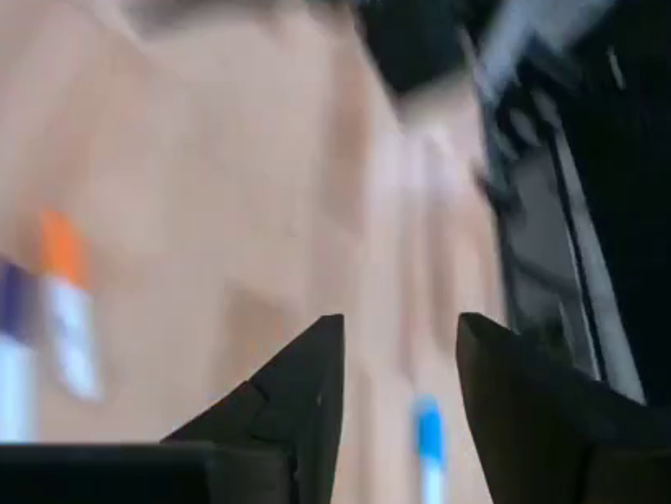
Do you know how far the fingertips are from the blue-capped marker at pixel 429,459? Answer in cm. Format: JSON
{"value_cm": 24.0}

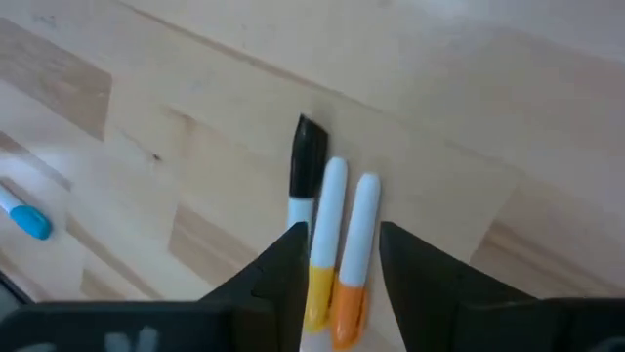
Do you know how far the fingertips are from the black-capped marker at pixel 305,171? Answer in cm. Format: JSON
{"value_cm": 4.5}

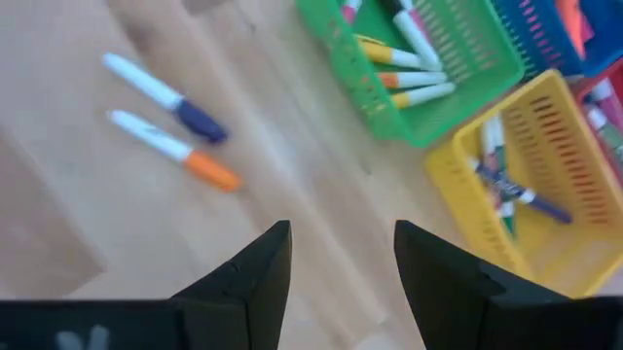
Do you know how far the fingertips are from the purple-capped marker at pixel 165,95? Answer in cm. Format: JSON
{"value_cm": 15.4}

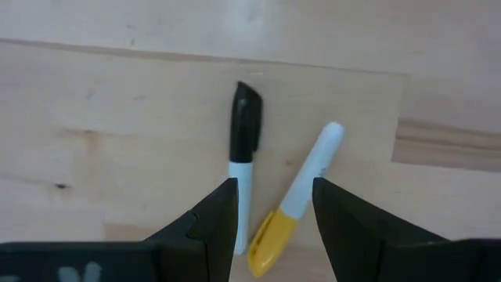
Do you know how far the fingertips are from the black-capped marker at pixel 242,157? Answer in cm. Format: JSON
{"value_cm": 2.4}

